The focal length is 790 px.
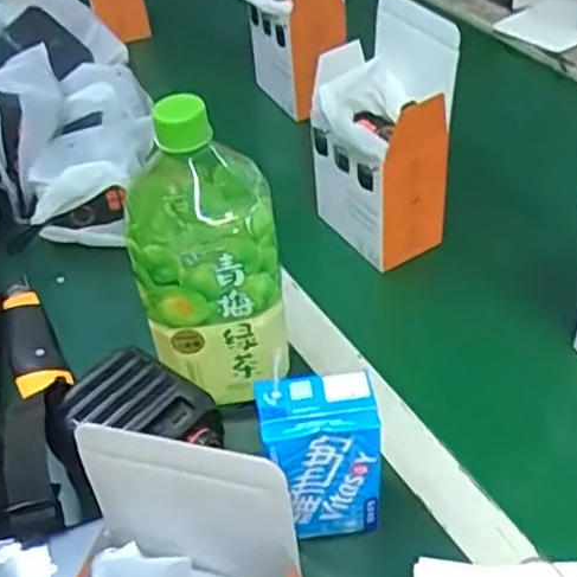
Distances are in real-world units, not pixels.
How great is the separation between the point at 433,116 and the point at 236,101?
39.2 centimetres

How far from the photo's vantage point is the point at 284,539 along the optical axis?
0.33 m

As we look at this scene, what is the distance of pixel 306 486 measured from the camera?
1.449 ft

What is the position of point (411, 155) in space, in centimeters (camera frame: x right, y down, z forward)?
(8.8, -9.5, 57.9)

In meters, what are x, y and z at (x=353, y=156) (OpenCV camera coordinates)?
(0.049, -0.100, 0.613)

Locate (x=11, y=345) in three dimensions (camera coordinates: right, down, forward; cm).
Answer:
(-22.3, 4.5, 62.1)

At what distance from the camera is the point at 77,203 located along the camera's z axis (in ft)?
2.10

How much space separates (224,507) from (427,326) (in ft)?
1.44

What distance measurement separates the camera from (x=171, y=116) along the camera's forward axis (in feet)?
1.40

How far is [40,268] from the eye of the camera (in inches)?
27.72

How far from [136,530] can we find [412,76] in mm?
401

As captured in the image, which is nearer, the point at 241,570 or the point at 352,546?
the point at 241,570

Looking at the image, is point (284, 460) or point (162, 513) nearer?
point (162, 513)

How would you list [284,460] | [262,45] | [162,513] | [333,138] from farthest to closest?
[262,45] > [333,138] > [284,460] > [162,513]

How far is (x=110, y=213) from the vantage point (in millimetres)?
682

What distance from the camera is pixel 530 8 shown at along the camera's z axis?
2.950 ft

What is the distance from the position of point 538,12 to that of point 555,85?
4.35 inches

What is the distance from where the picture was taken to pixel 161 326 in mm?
502

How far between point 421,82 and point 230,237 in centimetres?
22.3

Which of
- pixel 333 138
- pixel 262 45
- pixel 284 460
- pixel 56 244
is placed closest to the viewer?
pixel 284 460

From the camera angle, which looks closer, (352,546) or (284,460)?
(284,460)

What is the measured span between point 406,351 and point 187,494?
0.45m

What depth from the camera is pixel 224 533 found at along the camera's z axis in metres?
0.34
